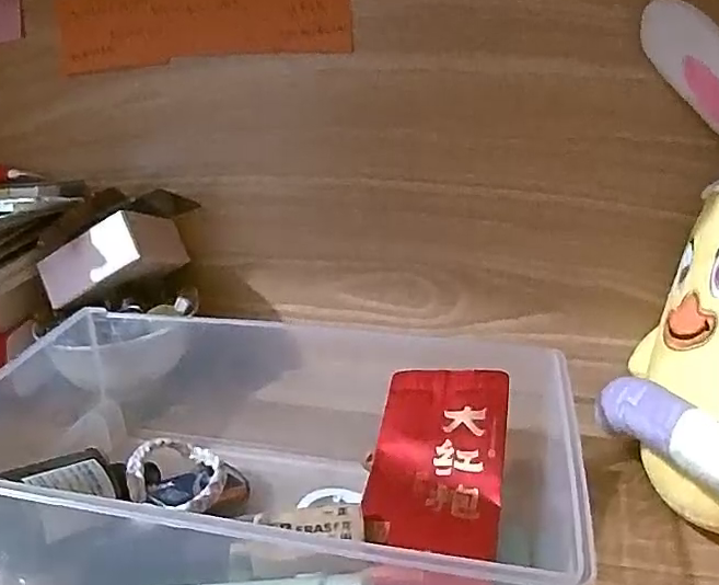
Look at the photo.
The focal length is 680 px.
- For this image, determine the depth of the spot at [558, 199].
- ~39 cm.
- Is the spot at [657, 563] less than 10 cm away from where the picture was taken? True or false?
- False.
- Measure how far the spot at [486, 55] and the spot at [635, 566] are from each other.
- ~28 cm.
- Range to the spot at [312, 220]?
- ~43 cm.
